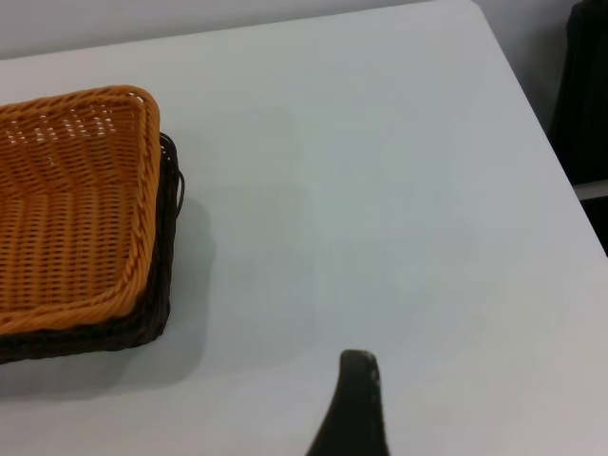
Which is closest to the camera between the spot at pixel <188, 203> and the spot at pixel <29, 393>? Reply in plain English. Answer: Closer: the spot at pixel <29, 393>
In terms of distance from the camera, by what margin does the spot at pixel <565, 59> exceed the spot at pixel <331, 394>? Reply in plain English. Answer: Around 369 mm, I think.
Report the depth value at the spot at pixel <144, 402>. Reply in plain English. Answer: Roughly 483 mm from the viewpoint.
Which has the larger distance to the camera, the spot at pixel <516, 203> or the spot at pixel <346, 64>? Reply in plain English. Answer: That's the spot at pixel <346, 64>.
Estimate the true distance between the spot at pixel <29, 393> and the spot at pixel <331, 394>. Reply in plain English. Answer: About 254 mm.
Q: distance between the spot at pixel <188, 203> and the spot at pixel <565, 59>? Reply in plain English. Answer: Approximately 603 mm.
